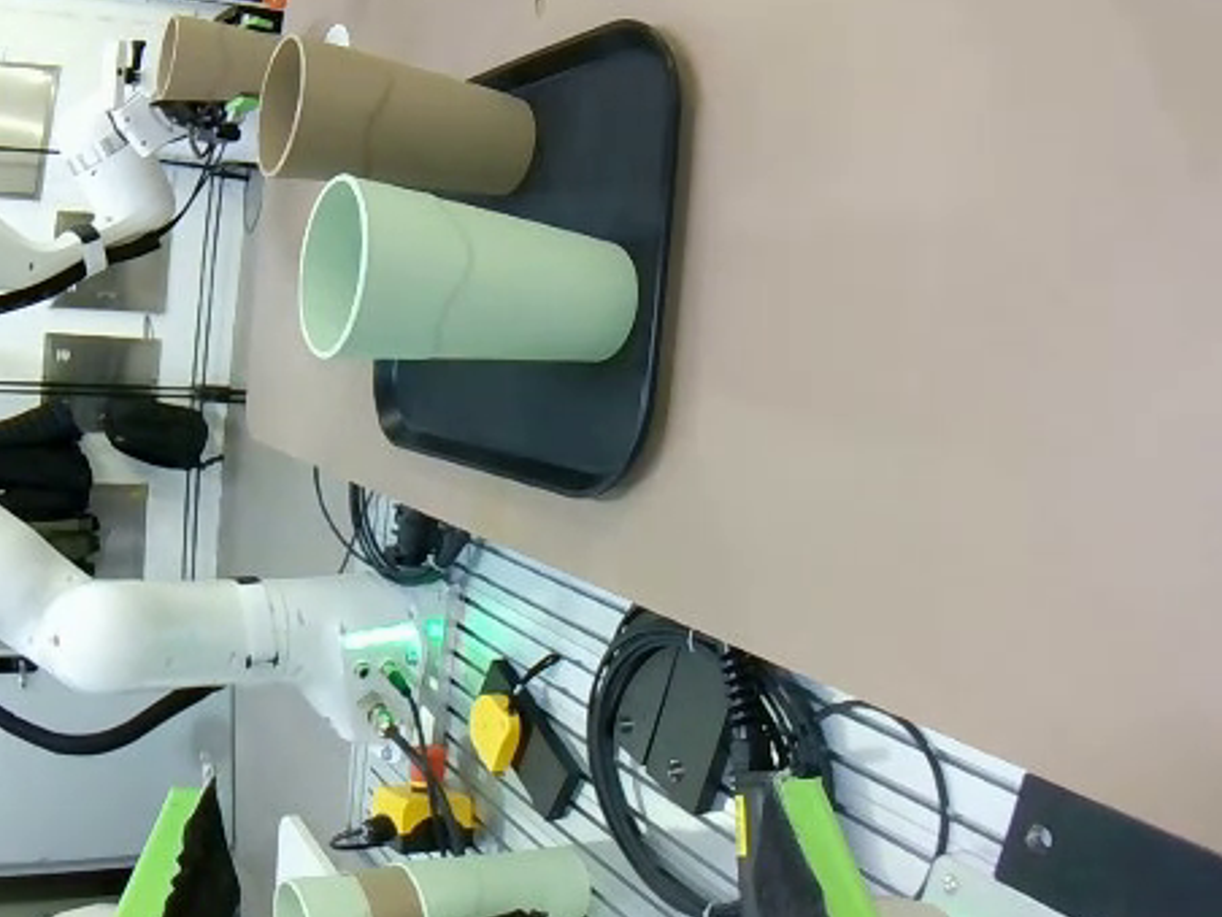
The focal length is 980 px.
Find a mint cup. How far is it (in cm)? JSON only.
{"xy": [466, 269], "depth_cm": 43.9}
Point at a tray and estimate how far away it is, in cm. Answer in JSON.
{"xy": [533, 415], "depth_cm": 58.8}
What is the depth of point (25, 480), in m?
3.59
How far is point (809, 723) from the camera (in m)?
0.58
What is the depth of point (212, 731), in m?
4.36
